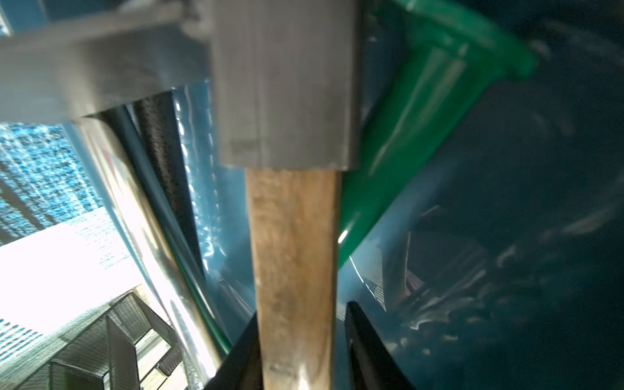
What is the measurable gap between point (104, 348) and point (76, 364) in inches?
1.92

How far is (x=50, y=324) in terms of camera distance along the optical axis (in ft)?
0.992

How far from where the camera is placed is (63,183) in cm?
18.7

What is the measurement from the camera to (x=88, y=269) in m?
0.281

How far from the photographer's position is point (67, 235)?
0.225 meters

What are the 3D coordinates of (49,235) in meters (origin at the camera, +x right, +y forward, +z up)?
(-0.250, 0.211, -0.038)

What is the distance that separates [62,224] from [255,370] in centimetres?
26.4

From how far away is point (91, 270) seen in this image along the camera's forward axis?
0.286 m

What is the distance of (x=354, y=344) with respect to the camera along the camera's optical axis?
0.079m

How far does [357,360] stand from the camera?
0.078 m

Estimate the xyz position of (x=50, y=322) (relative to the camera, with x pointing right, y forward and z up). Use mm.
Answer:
(-351, 298, -165)

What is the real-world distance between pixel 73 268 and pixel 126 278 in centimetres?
10.9

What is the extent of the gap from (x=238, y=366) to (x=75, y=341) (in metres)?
0.474

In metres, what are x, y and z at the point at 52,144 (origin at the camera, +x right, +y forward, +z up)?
(-0.191, 0.163, 0.033)

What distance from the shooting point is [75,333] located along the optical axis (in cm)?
36.2

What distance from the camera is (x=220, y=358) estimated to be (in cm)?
12.6
